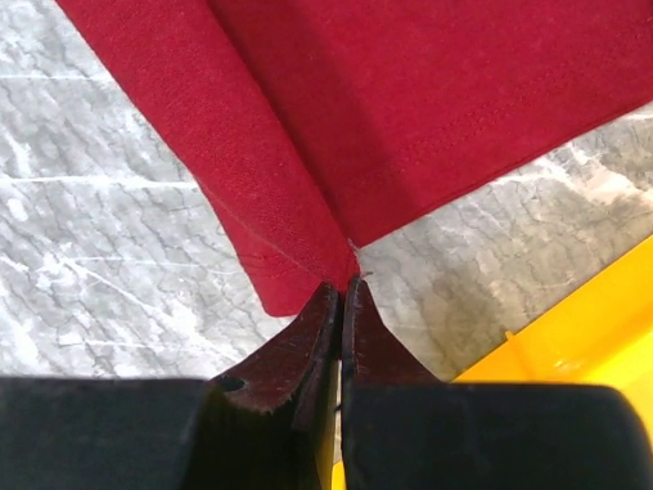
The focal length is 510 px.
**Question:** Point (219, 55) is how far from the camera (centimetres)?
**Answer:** 16.5 cm

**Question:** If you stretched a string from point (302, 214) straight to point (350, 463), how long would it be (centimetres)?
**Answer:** 14.3 cm

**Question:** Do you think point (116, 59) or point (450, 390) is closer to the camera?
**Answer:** point (450, 390)

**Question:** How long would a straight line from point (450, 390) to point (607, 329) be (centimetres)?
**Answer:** 15.3 cm

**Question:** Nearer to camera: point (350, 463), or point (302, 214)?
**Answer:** point (350, 463)

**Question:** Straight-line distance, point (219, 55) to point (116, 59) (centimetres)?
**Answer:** 3.2 cm

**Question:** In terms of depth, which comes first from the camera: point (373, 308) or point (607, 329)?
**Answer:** point (373, 308)

